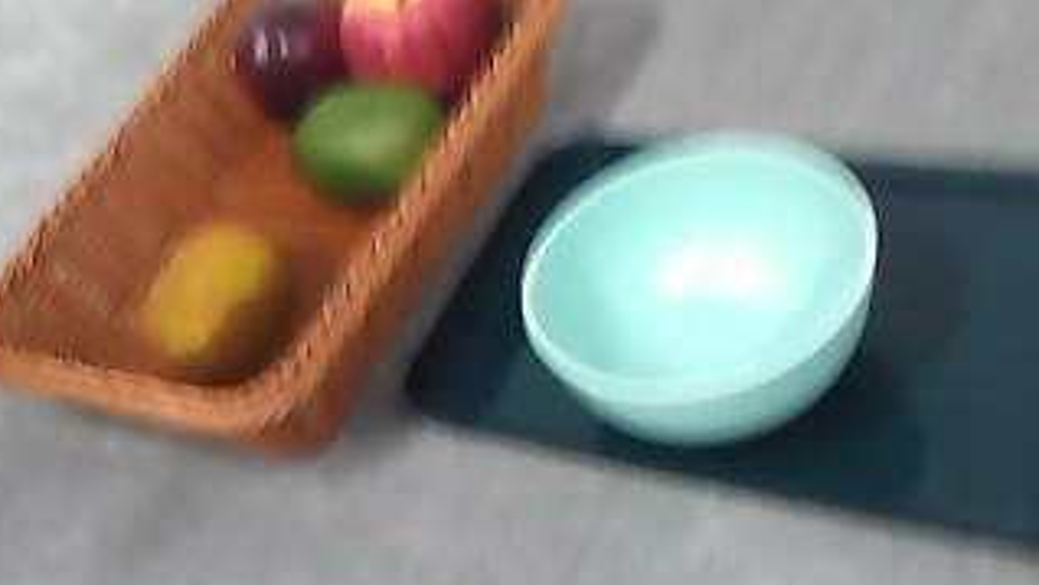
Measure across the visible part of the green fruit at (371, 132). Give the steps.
Real size ≈ 6.2 cm
Endpoints: (317, 187), (419, 85)
Size in the image = √((419 - 317)² + (187 - 85)²) = 144 px
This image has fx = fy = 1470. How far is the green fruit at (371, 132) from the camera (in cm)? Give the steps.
Distance = focal length · real size / size in the image = 1470 · 6.2 / 144 = 63.3 cm
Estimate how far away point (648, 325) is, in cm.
55.4
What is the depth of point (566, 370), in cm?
50.3
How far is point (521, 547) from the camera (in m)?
0.529
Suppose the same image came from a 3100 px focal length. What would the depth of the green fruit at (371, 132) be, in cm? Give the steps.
Distance = focal length · real size / size in the image = 3100 · 6.2 / 144 = 133.5 cm
